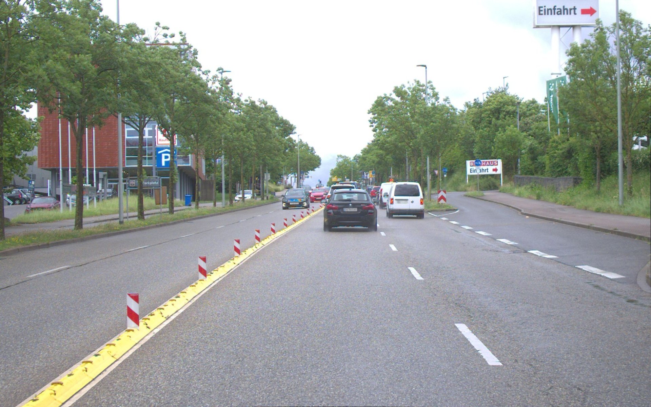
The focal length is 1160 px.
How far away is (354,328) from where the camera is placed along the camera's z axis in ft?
40.7

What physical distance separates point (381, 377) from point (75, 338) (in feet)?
12.4

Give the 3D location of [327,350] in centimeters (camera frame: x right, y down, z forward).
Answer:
(3, 141, 1089)

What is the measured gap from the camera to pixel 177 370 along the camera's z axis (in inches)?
379

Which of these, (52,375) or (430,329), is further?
(430,329)

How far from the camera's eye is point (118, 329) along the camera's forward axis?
38.8 feet

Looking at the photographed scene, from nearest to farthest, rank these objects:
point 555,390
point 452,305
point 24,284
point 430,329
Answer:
point 555,390, point 430,329, point 452,305, point 24,284

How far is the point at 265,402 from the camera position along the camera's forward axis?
828 cm

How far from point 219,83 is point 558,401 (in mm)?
47568

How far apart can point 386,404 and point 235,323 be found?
16.6 ft

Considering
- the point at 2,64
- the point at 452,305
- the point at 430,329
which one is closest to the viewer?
the point at 430,329

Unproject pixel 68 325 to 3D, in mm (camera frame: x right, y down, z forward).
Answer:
(-2832, 1397, 12930)

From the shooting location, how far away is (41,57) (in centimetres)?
3311

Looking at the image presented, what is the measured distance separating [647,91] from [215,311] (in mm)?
40440

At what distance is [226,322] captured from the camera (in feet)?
42.7

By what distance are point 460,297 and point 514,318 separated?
2.59 m

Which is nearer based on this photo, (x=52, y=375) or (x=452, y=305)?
(x=52, y=375)

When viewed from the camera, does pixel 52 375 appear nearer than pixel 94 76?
Yes

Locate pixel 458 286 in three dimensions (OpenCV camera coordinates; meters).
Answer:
(2.11, 1.34, 18.11)

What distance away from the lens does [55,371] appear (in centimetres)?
956

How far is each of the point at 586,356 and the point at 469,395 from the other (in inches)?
91.5

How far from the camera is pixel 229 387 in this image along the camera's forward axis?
8.85 meters

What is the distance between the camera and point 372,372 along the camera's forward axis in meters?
9.58
